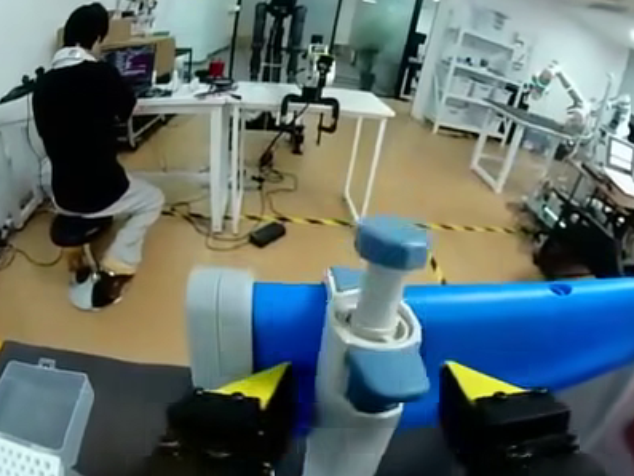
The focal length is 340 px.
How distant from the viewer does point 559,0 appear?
117.88 inches

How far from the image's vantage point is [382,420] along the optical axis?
0.08 meters

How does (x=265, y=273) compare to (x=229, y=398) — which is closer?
(x=229, y=398)

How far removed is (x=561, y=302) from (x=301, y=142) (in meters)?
2.95

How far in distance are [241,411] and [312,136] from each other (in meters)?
3.37

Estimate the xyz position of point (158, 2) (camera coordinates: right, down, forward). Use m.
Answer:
(-2.370, -3.256, 3.534)

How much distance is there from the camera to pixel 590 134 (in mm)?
1940

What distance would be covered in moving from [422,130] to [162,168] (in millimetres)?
3113

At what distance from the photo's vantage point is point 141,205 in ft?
4.77

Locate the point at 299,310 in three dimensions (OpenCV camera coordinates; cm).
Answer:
(-0.6, 2.4, 10.8)

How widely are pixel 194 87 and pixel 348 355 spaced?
1.75 meters

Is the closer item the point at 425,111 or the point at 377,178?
the point at 377,178

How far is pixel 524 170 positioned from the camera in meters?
3.48

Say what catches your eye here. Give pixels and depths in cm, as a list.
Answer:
- pipette (353, 424): 8.5 cm

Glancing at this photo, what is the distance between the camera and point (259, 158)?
8.776 ft

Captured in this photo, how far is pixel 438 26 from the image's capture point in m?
3.76

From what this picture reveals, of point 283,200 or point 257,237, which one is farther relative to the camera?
point 283,200

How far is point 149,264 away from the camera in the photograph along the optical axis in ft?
5.22
